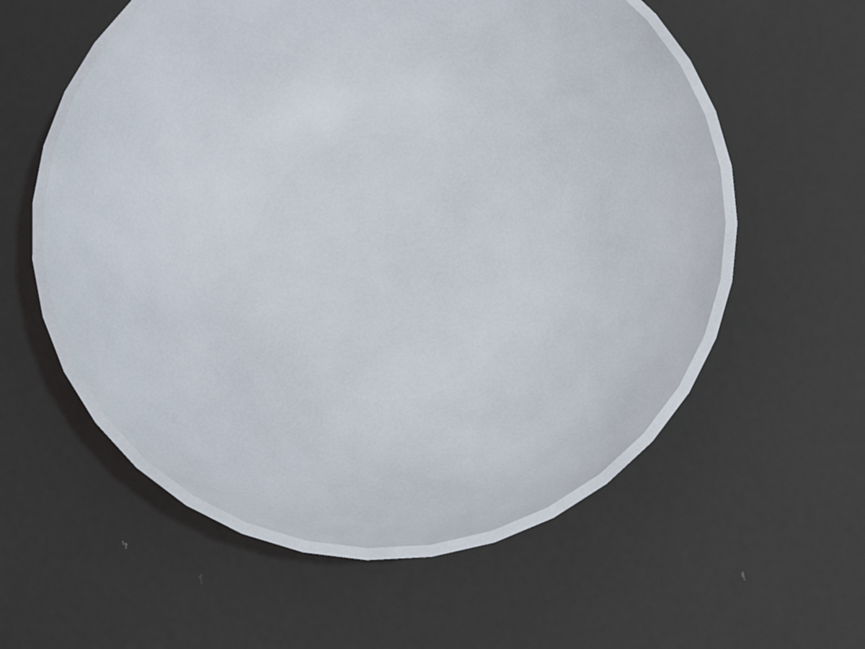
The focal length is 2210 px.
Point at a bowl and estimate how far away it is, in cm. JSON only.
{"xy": [383, 257], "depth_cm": 62.6}
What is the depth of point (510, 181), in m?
0.632
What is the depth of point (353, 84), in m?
0.639
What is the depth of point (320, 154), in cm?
63.6
